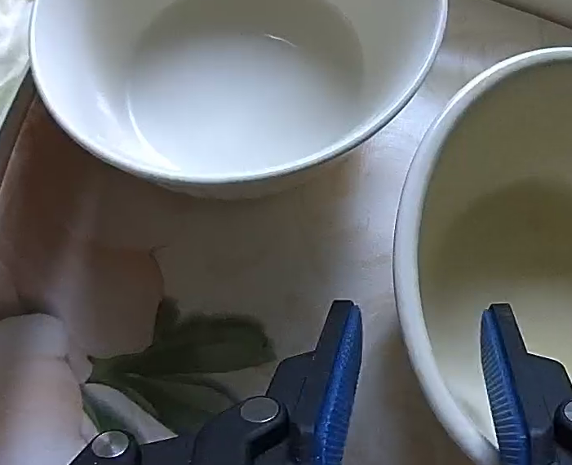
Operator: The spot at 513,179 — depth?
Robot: 13.7 cm.
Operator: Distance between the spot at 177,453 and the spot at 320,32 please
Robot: 14.2 cm.
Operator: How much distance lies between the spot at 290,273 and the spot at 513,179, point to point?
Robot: 7.2 cm.
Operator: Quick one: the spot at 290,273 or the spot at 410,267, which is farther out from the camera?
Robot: The spot at 290,273.
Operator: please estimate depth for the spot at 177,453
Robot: 7.7 cm.
